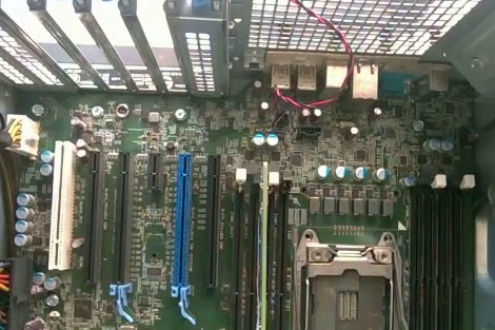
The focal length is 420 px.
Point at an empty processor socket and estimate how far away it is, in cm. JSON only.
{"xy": [348, 304], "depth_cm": 28.6}
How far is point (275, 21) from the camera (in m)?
0.226
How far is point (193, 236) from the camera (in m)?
0.287
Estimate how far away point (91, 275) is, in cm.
28.0
